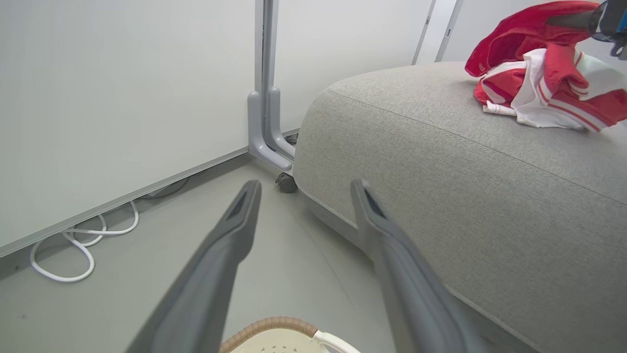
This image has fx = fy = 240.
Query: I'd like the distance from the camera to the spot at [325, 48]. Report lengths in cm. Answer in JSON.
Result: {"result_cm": 78.1}
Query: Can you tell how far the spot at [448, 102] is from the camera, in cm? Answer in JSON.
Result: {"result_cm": 35.4}
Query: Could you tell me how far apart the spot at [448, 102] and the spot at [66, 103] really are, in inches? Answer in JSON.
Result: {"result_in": 23.4}
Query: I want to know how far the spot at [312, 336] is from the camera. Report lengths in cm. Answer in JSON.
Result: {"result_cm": 25.9}
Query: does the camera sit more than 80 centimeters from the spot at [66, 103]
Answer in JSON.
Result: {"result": false}
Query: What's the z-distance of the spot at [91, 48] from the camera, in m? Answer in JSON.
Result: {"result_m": 0.353}
